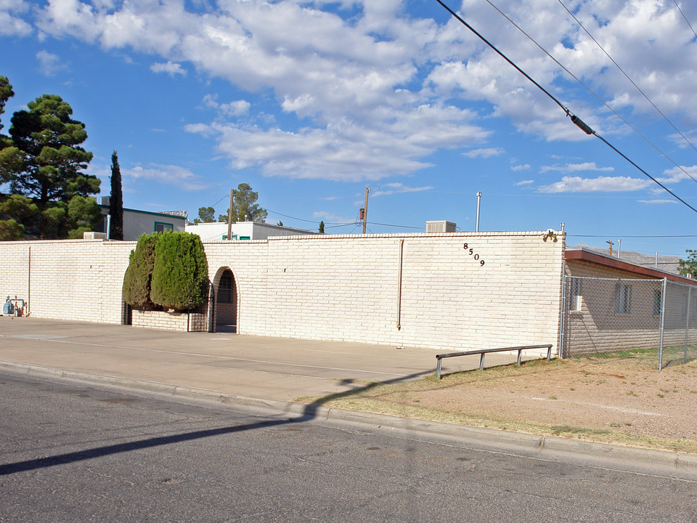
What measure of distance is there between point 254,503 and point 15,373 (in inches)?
359

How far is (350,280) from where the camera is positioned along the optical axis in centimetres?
1844

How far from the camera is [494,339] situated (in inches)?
618

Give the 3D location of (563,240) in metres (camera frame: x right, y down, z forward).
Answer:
(5.17, -0.51, 14.68)

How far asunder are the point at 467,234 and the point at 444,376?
5.79 meters

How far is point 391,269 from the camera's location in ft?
57.9

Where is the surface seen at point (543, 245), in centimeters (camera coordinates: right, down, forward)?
(480, -38, 1507)

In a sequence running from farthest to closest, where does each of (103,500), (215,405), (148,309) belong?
(148,309) → (215,405) → (103,500)

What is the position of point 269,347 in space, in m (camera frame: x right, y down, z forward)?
(-2.06, 2.27, 16.63)

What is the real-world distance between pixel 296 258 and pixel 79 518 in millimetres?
15233

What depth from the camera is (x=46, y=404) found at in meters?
8.88

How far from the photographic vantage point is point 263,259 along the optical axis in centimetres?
2046

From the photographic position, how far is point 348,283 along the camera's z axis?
18.4 meters

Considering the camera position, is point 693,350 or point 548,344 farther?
point 693,350

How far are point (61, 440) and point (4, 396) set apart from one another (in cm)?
331

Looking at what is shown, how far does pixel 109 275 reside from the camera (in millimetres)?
24248

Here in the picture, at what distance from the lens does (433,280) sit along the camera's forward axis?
16.9 meters

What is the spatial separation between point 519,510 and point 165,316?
62.0 ft

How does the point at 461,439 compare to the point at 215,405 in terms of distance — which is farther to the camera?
the point at 215,405

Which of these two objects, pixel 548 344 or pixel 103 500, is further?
pixel 548 344

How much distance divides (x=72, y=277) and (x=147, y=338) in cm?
892

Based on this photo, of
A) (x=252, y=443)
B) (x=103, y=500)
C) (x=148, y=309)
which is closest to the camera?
(x=103, y=500)

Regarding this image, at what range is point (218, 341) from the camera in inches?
721
